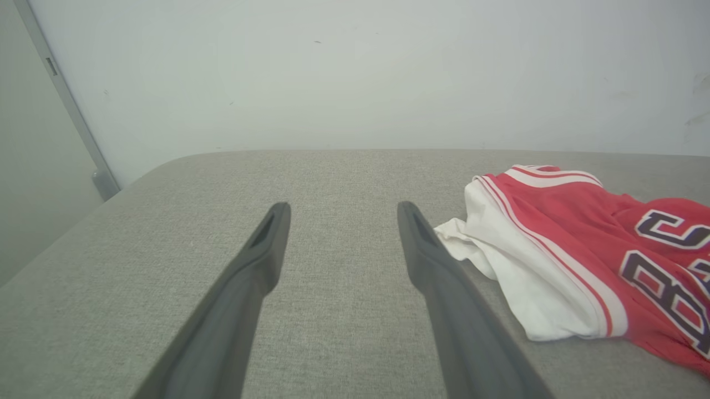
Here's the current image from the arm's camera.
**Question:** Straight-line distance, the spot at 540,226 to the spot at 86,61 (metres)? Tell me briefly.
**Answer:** Somewhere around 0.896 metres.

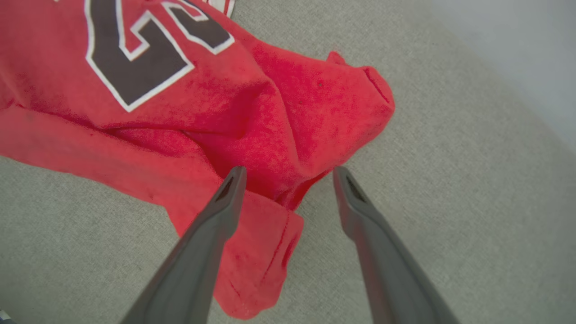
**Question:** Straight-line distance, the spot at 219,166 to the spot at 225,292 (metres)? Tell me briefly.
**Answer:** Somewhere around 0.081 metres.

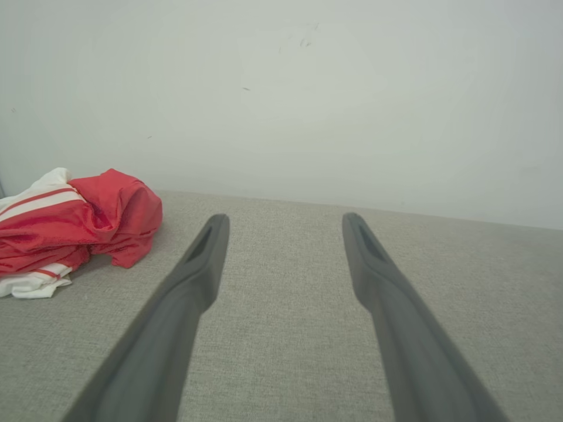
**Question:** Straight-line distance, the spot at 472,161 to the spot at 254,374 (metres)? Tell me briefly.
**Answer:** Somewhere around 0.628 metres.

